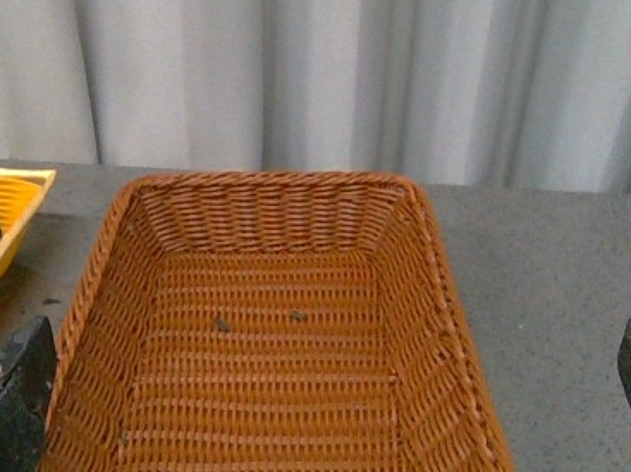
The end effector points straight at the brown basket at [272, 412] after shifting 0.5 cm left and 26.2 cm down.
